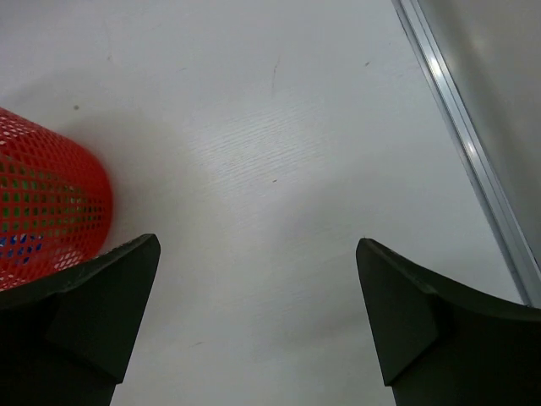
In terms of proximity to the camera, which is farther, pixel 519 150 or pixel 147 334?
pixel 147 334

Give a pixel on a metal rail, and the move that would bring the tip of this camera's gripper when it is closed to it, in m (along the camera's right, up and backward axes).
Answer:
(473, 161), offset (0.220, 0.066, -0.196)

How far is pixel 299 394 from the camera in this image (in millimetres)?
371

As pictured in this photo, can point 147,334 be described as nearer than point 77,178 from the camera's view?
No

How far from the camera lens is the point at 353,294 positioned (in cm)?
36.2

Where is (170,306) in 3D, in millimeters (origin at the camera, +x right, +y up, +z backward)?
(-120, -117, -393)

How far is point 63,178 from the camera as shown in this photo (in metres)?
0.316

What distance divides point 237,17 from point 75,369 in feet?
1.296

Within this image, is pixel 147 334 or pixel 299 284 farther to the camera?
pixel 147 334

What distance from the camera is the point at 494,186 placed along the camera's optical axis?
34.1 centimetres

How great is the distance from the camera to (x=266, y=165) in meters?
0.376

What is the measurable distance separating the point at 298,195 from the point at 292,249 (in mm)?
60

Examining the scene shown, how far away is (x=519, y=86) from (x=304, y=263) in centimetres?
28.2

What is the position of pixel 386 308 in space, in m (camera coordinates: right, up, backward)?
(0.039, -0.034, -0.112)

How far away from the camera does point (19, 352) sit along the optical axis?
0.068 meters

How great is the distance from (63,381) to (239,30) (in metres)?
0.388

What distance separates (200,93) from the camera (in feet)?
1.271

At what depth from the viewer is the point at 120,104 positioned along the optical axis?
402 millimetres
